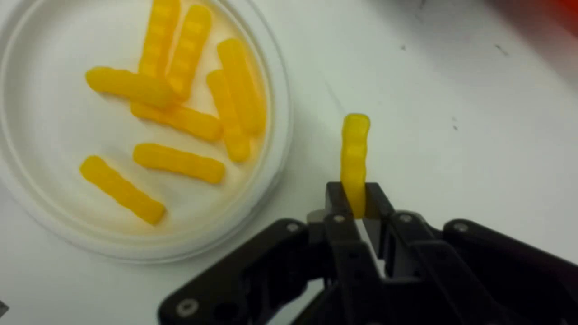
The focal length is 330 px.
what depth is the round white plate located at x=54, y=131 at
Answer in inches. 8
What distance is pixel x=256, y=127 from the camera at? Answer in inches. 8
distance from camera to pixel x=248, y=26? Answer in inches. 7
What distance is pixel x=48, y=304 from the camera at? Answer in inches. 8
